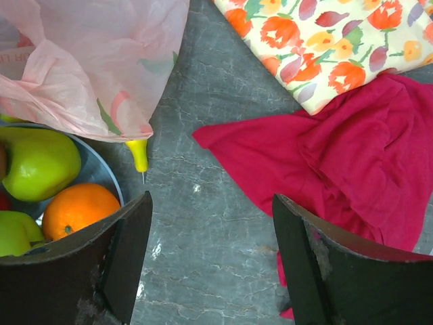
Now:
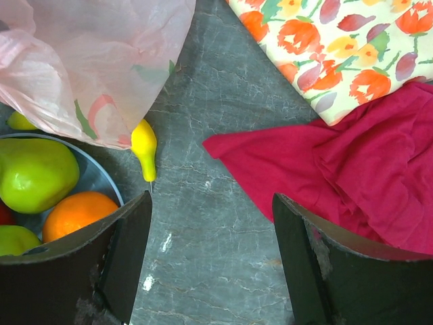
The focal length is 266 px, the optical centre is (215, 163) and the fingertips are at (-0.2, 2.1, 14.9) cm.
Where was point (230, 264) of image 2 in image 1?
[221, 252]
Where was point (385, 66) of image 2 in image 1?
[359, 58]
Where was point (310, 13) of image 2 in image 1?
[290, 11]
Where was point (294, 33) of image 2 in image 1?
[276, 29]
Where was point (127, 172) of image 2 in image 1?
[119, 164]
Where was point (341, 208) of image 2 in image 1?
[325, 192]
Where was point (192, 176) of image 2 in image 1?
[183, 166]
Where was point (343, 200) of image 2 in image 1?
[326, 185]
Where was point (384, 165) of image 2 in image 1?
[363, 151]
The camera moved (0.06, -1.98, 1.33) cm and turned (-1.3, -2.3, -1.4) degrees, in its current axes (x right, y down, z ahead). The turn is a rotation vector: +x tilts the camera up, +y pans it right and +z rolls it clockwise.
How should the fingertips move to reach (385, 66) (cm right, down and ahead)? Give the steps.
Match in image 1: (359, 58)
Lens distortion: small
With the camera's turn undone = (359, 58) rotated by (1.3, 2.3, 1.4) degrees = (377, 52)
Disparity in y = 52 − 66 = -14 px
Pixels from centre = 52 − 163 = -111 px
Depth = (focal length × move down − pixels from centre × move ahead) ÷ disparity = (266 × (-1.98) − (-111) × 1.33) ÷ (-14) = (-526.68 − (-147.63)) ÷ (-14) = -379.05 ÷ (-14) = 27.1 cm
Right of the camera ≈ 17.6 cm
Down from the camera ≈ -10.0 cm
From the fingertips = (right, down, depth) − fingertips = (17.6, -10.0, 27.1) − (-0.2, 2.1, 14.9) = (17.8, -12.1, 12.2) cm
If I closed now, would that point be between the fingertips? no
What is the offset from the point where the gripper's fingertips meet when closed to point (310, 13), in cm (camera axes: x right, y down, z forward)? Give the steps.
Match in image 1: (290, 11)
Lens distortion: small, but the parallax is too slight for a reliable depth
Depth by eye ≈ 28.1 cm
Right of the camera ≈ 10.3 cm
Down from the camera ≈ -16.0 cm
From the fingertips = (right, down, depth) − fingertips = (10.3, -16.0, 28.1) − (-0.2, 2.1, 14.9) = (10.5, -18.1, 13.2) cm
If I closed now, would that point be between the fingertips? no
